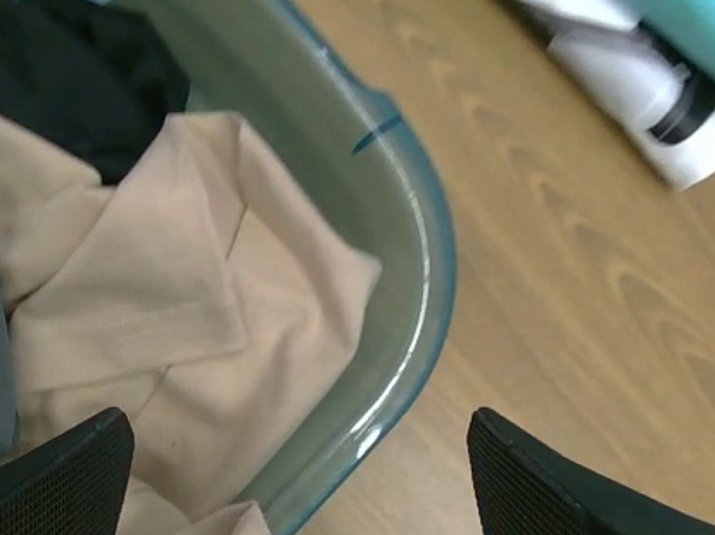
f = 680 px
[request] Which direction, left or right, would you tug the tan t-shirt @ (164,297) to get it nearer the middle of the image?
[reply] right
[request] In an upside-down mirrored copy of this picture, flipped only top to bottom, which half holds the part of the black cloth @ (9,66): left or right?
[reply] left
